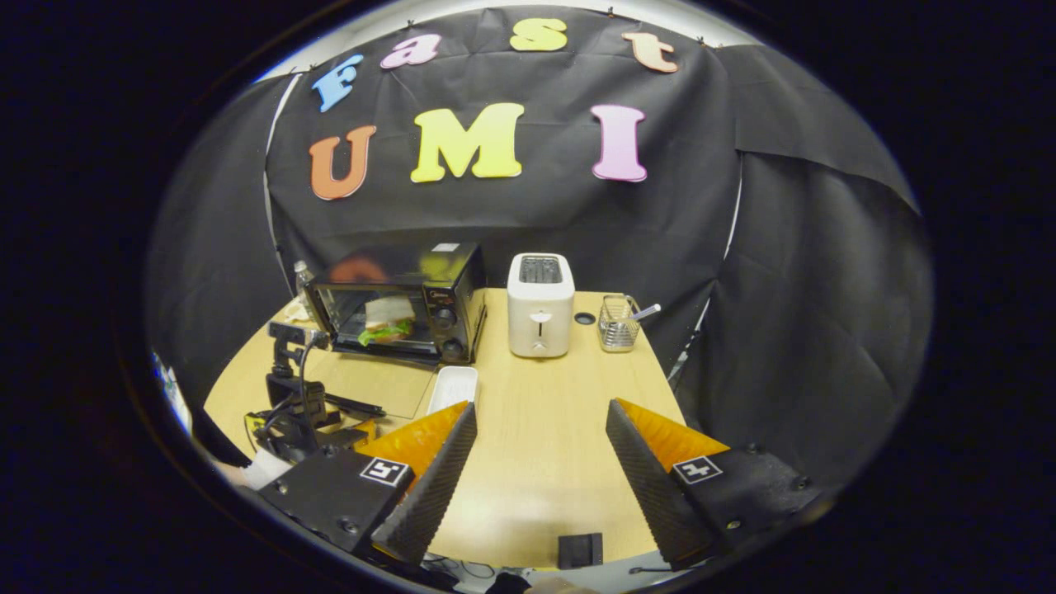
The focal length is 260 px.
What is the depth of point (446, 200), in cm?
75.7
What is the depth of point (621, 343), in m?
0.543
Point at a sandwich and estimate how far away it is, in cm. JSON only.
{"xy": [390, 314], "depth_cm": 52.3}
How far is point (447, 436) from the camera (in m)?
0.103
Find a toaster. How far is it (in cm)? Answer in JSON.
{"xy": [540, 289], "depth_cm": 46.8}
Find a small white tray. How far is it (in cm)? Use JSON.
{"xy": [456, 378], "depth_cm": 45.0}
